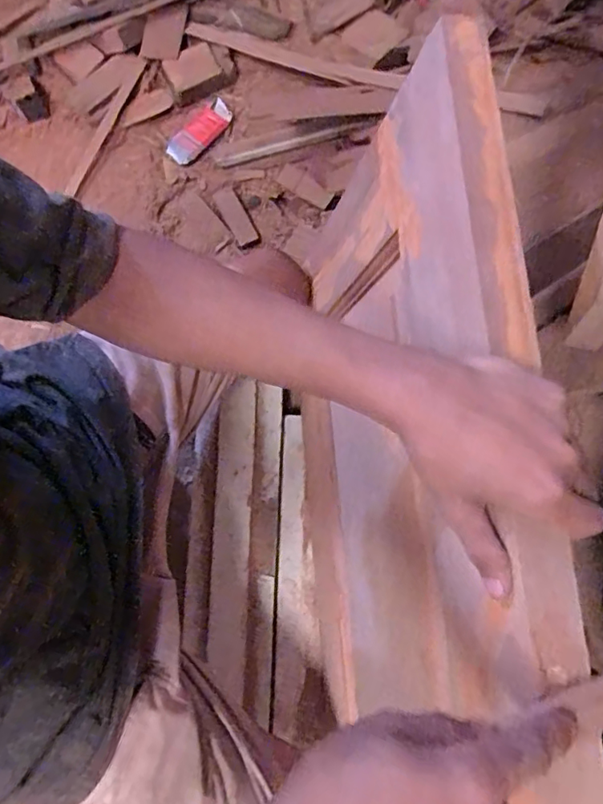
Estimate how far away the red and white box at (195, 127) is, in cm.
93.5
